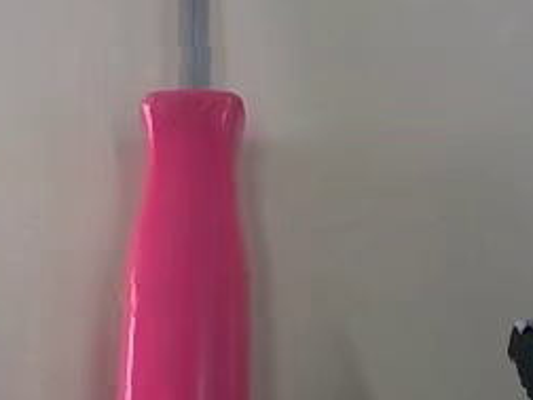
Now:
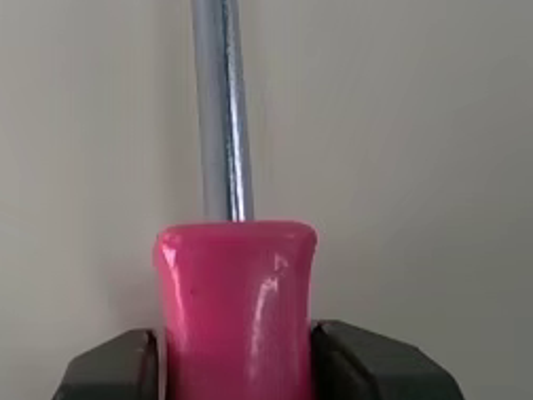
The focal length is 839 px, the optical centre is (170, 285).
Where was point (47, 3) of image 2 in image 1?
out of view
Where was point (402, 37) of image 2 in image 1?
out of view
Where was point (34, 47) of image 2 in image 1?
out of view
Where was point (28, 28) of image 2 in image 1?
out of view
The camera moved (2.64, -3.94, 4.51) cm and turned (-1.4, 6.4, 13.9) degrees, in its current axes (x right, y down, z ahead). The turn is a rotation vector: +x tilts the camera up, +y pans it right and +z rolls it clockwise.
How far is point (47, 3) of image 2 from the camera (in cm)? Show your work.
Match in image 1: out of view, so can't triangulate
Depth by eye ≈ 11.1 cm
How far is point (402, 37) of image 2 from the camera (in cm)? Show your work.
Match in image 1: out of view, so can't triangulate
Depth by eye ≈ 10.8 cm
